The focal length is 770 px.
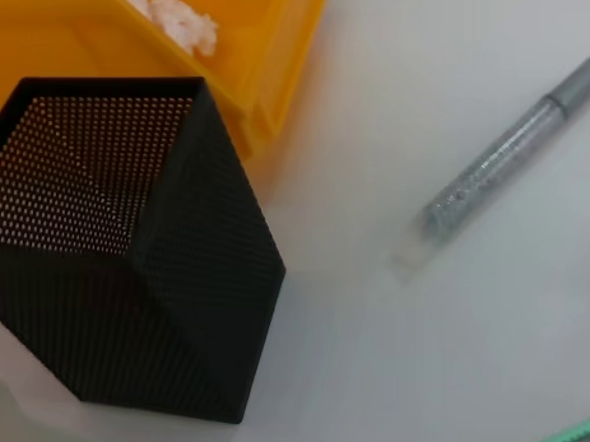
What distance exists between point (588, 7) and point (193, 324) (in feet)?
0.872

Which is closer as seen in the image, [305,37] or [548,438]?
[548,438]

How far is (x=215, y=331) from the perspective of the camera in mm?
263

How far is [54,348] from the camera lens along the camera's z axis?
269mm

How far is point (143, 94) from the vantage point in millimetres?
258

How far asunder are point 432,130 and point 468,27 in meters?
0.074

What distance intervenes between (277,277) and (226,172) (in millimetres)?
71

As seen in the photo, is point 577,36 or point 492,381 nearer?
point 492,381

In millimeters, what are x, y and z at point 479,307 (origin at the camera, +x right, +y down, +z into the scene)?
(70, 33, 297)

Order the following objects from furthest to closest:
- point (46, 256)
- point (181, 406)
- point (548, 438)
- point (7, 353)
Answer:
point (7, 353), point (181, 406), point (548, 438), point (46, 256)

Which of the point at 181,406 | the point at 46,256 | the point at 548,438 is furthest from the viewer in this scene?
the point at 181,406

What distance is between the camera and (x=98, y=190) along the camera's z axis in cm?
30.7

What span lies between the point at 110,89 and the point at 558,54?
0.222 m

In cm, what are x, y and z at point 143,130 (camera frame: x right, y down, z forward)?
(-5.3, -3.2, 27.2)

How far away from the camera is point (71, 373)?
286 millimetres

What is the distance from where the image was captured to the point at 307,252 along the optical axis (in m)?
0.333

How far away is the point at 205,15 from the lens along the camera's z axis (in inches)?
16.30

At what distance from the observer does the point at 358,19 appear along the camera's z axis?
1.399 ft

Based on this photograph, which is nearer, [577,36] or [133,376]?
[133,376]

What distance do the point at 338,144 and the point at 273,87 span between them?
0.050 meters

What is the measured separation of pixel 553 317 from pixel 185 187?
14.6cm

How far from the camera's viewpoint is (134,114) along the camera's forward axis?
10.51 inches

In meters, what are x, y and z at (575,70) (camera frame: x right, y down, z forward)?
(0.124, -0.067, 0.347)
